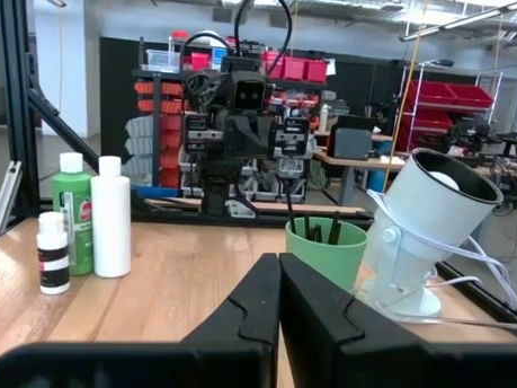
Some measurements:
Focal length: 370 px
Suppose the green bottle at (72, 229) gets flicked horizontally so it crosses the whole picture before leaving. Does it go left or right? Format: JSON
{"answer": "right"}
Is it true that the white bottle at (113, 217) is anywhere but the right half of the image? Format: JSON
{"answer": "yes"}
